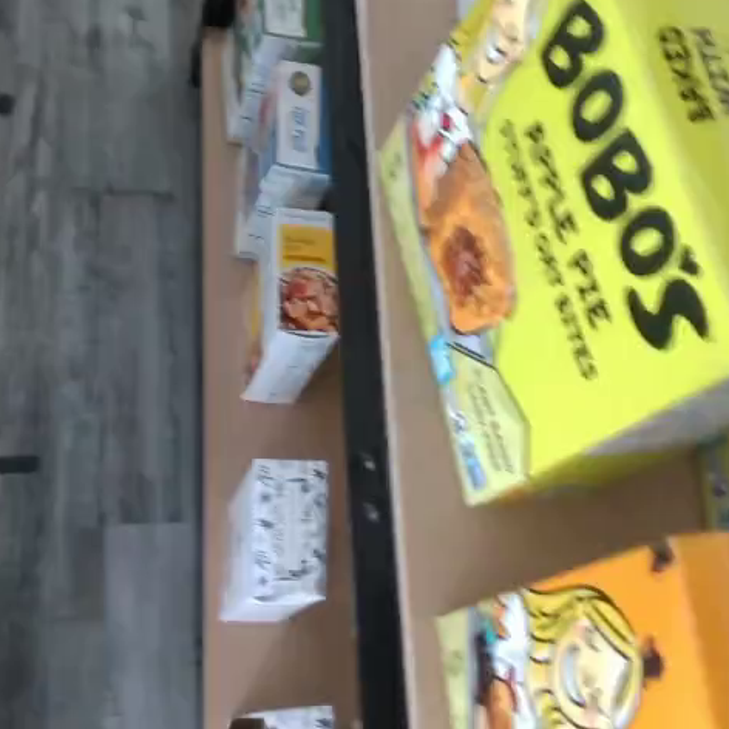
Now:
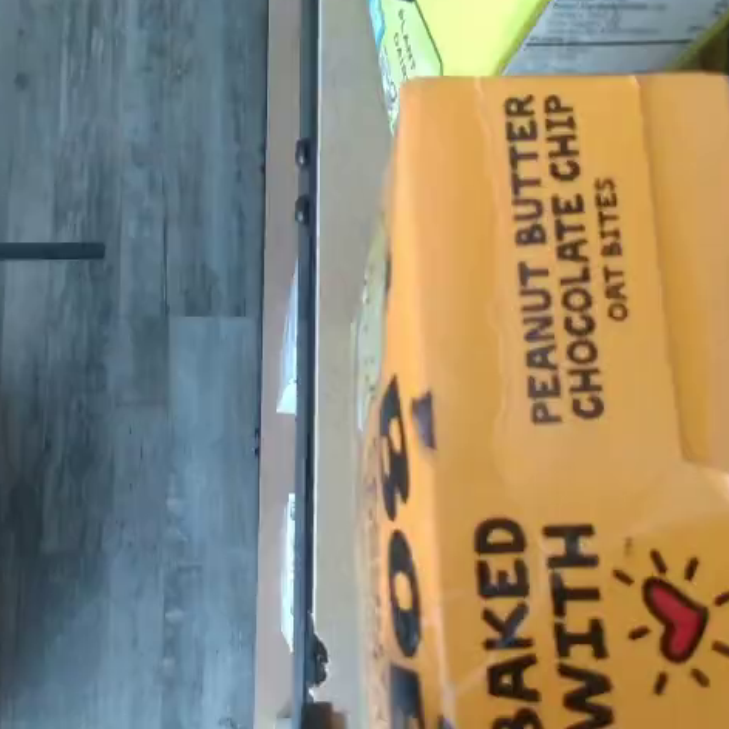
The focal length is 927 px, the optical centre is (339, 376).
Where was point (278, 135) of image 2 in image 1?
[215, 352]
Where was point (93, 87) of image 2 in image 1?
[30, 305]
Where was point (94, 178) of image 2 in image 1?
[31, 392]
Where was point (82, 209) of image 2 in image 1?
[17, 422]
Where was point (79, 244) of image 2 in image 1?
[14, 458]
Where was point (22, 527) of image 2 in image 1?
out of view
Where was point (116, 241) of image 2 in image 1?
[52, 453]
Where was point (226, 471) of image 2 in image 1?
[164, 685]
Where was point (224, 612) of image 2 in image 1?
out of view
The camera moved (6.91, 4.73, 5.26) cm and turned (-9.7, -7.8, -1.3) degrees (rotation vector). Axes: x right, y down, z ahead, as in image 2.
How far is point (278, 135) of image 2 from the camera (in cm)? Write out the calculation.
Same point in image 1: (215, 352)
Lens distortion: small
Without the rotation = (215, 352) rotated by (9.7, 7.8, 1.3) degrees = (343, 192)
Disparity in x = 343 − 278 = 65 px
Pixels from centre = 343 − 339 = 4 px
Depth = (focal length × move right − pixels from centre × move ahead) / disparity = (927 × 6.91 − 4 × 5.26) / 65 = (6405.57 − 21.04) / 65 = 6384.53 / 65 = 98.2 cm
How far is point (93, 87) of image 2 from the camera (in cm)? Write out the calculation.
Same point in image 1: (30, 305)
Lens distortion: small
Without the rotation = (30, 305) rotated by (9.7, 7.8, 1.3) degrees = (162, 143)
Disparity in x = 162 − 93 = 69 px
Pixels from centre = 162 − 339 = -177 px
Depth = (focal length × move right − pixels from centre × move ahead) / disparity = (927 × 6.91 − (-177) × 5.26) / 69 = (6405.57 − (-931.02)) / 69 = 7336.59 / 69 = 106.3 cm
